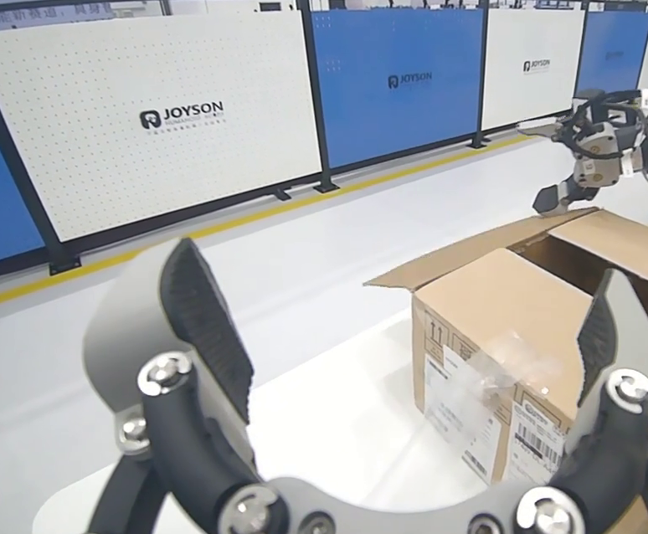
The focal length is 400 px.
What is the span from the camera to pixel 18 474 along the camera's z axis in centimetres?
122.1

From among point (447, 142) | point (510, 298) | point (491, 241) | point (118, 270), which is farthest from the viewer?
point (447, 142)

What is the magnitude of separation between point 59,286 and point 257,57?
150.5 cm

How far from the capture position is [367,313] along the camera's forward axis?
1.580 meters

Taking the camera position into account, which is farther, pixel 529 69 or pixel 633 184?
pixel 529 69

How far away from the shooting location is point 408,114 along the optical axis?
2.790 m

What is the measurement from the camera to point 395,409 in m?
0.456

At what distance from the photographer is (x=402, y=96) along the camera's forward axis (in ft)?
8.854

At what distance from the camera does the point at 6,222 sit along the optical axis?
2.038 meters

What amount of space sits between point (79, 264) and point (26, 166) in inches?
20.10

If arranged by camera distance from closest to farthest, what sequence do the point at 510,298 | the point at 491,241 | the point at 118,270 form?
the point at 510,298, the point at 491,241, the point at 118,270

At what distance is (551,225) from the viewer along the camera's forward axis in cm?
44.6

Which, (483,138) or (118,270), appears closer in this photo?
(118,270)

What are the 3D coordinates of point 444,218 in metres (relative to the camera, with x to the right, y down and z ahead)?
(0.672, -0.275, 2.163)

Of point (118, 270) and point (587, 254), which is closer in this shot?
point (587, 254)

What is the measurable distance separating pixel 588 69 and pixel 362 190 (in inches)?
112.11

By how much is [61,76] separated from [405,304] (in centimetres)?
180.9

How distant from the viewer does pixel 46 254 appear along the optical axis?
2.174 meters

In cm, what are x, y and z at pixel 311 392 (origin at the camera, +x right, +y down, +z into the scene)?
(-1.4, 15.0, 49.4)

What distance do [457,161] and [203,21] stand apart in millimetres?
1873

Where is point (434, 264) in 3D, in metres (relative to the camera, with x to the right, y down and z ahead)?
(0.114, -0.003, 0.405)

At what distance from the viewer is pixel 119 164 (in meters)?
2.155

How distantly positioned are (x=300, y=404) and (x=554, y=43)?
395.0 centimetres
